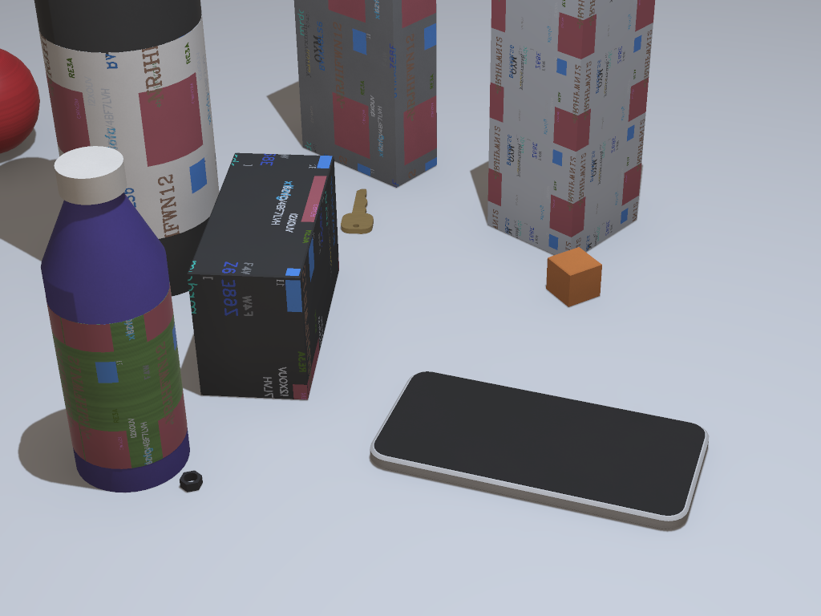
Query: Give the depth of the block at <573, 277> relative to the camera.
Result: About 843 mm.
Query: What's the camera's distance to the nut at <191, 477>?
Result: Depth: 731 mm.
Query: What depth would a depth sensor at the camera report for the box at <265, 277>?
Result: I'd estimate 743 mm.
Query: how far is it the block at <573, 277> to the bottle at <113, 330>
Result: My estimate is 284 mm.
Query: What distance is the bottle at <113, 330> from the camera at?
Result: Looks like 673 mm.
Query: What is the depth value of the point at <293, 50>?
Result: Close to 1153 mm.
